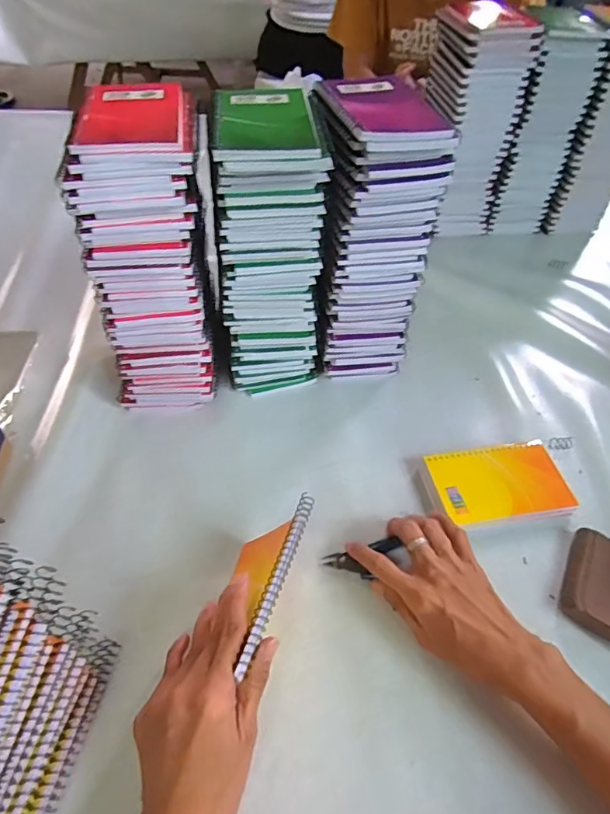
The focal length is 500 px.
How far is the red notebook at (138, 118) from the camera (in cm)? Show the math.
Opposite edges: (73, 126), (192, 122)
True size ≈ 9.6 cm
Size in the image = √((192 - 73)² + (126 - 122)²) = 119 px
Depth = focal length × true size / size in the image = 500 × 9.6 / 119 = 40.3 cm
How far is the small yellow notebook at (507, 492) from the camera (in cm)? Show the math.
Opposite edges: (422, 498), (565, 478)
True size ≈ 14.1 cm
Size in the image = √((565 - 422)² + (498 - 478)²) = 144 px
Depth = focal length × true size / size in the image = 500 × 14.1 / 144 = 49.0 cm
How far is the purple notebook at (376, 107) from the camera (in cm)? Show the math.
Opposite edges: (315, 89), (454, 133)
True size ≈ 12.6 cm
Size in the image = √((454 - 315)² + (133 - 89)²) = 146 px
Depth = focal length × true size / size in the image = 500 × 12.6 / 146 = 43.2 cm
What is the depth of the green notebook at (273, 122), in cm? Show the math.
Opposite edges: (211, 123), (317, 125)
True size ≈ 8.7 cm
Size in the image = √((317 - 211)² + (125 - 123)²) = 106 px
Depth = focal length × true size / size in the image = 500 × 8.7 / 106 = 41.0 cm
